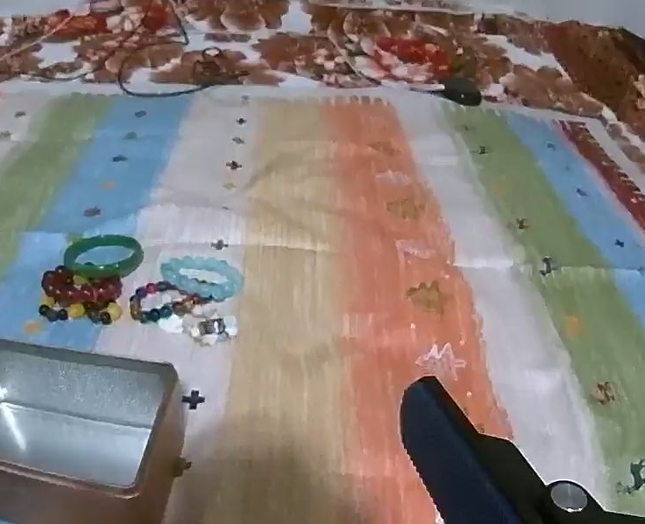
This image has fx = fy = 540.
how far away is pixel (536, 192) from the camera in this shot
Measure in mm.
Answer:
646 mm from the camera.
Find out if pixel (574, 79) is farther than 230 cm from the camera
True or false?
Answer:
false
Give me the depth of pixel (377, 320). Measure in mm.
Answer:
About 442 mm.
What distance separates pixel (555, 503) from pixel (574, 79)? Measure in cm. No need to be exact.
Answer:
105 cm or so.
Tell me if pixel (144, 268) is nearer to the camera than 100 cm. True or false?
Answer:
true
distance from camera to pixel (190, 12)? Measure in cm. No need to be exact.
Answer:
Close to 100 cm.
